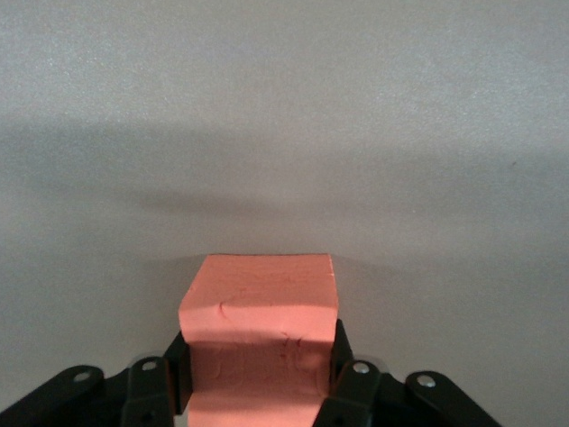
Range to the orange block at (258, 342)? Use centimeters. approximately 13.2 centimeters
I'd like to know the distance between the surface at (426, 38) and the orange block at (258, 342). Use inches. approximately 5.7 inches
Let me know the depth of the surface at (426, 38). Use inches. approximately 5.9 inches
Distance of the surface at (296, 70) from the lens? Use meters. approximately 0.156 meters
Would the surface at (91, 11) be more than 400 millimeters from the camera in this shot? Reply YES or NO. NO
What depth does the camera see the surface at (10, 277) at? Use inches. approximately 7.3 inches
